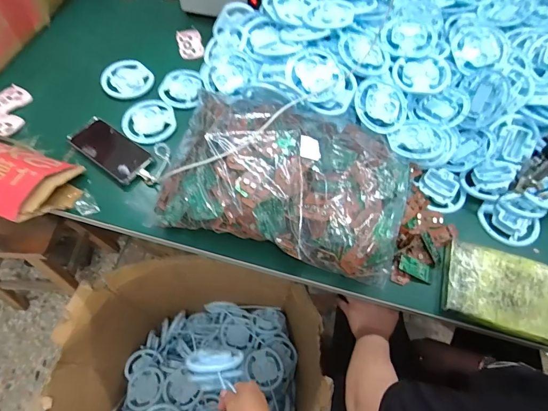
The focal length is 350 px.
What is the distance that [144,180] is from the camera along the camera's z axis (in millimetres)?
623

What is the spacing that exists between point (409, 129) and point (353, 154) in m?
0.158

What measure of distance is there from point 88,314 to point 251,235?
41.2 cm

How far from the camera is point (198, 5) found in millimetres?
842

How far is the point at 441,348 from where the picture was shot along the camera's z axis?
0.680m

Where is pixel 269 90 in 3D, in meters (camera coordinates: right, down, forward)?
(-0.007, -0.205, 0.618)

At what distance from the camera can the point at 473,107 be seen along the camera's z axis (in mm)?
674

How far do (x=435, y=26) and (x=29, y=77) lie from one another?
87.3 cm

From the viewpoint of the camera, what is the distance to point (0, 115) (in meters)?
0.679

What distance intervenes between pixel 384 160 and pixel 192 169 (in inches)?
12.34

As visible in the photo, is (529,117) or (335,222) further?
(529,117)

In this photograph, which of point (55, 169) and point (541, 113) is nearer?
point (55, 169)

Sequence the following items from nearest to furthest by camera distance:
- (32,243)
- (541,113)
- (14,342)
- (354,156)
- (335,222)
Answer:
(335,222) → (354,156) → (541,113) → (32,243) → (14,342)

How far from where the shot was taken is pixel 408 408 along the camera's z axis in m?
0.332

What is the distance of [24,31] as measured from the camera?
29.87 inches

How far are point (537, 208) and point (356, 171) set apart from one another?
33.7 cm

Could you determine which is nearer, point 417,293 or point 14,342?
point 417,293

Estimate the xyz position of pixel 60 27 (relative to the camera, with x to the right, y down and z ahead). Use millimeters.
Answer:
(-511, -427, 826)

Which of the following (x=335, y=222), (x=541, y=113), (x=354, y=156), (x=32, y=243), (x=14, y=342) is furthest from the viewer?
(x=14, y=342)

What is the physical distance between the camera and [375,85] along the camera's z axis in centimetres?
65.4

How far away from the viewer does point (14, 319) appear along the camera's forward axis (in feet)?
3.889

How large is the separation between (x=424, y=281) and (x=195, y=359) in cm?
42.4

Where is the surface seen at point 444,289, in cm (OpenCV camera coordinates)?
(27.0, 13.3, 55.2)
